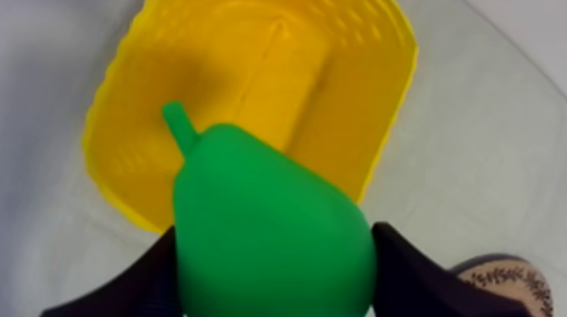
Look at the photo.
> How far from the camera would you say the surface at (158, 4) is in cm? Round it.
25
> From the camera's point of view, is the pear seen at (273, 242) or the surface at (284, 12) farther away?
surface at (284, 12)
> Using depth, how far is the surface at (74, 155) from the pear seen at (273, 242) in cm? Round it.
30
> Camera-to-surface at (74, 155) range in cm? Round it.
33
